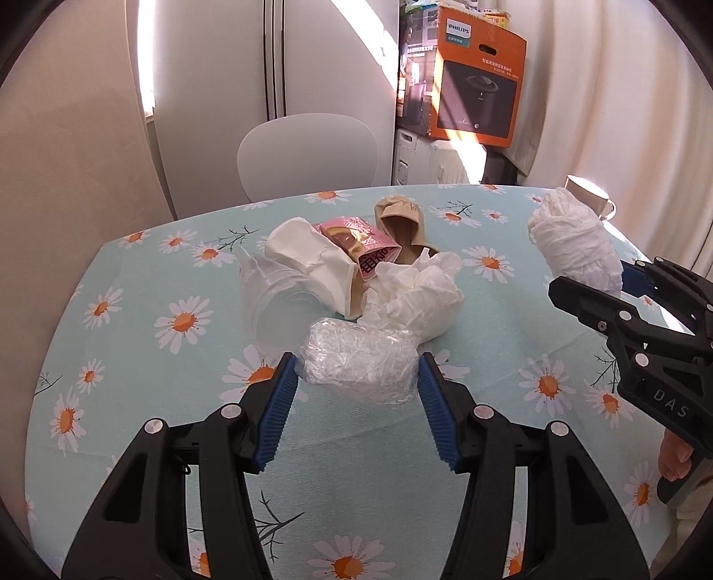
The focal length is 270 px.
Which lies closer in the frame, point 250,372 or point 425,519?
point 425,519

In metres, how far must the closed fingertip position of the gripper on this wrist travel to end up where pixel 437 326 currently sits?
0.063

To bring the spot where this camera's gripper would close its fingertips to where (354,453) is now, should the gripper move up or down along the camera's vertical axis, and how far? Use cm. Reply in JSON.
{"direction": "down", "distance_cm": 5.8}

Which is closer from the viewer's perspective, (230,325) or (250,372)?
(250,372)

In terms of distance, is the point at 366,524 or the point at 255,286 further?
the point at 255,286

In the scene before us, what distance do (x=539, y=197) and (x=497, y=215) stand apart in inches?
7.73

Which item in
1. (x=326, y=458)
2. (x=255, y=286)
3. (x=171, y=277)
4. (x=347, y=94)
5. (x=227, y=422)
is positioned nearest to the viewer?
(x=227, y=422)

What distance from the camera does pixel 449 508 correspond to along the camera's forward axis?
0.109 metres

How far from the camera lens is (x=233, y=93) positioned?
74.7 cm

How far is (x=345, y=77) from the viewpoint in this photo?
2.709ft

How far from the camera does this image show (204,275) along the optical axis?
24.9 centimetres

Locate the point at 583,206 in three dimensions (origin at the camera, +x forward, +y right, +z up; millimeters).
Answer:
(111, 131, 48)

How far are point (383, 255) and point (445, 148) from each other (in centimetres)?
86.5

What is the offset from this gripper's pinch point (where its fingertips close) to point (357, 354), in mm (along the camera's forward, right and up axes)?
(-15, 1, 8)

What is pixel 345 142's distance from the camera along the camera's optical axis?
0.692 meters

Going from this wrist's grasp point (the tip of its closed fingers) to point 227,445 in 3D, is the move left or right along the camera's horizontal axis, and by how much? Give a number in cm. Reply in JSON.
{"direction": "left", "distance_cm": 3.4}

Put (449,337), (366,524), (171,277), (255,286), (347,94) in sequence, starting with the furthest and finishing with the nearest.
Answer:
(347,94)
(171,277)
(449,337)
(255,286)
(366,524)

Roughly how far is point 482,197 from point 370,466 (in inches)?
16.52

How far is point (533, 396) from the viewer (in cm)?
15.8

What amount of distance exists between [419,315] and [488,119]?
107.3cm

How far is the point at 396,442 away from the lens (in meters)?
0.142

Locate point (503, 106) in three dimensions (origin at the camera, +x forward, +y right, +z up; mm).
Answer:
(791, 588, 730)

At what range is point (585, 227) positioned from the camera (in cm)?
10.3

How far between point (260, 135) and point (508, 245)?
0.658 m

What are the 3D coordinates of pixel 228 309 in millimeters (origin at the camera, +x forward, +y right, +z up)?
(216, -108, -16)

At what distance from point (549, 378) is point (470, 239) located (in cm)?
18.9

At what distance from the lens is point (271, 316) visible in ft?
0.515
